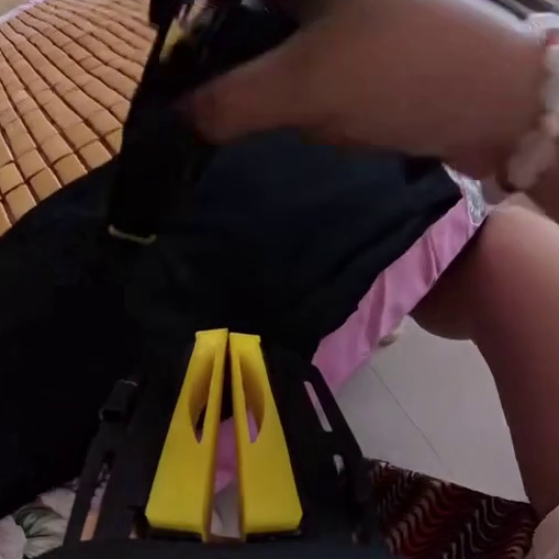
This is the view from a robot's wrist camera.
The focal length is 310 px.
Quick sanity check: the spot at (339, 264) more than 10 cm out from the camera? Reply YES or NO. YES.
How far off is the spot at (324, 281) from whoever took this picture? Around 22.8 cm.
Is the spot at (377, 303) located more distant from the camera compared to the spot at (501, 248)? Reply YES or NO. NO.
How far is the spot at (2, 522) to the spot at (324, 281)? Around 29.6 cm.
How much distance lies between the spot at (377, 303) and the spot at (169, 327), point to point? Around 16.7 cm.
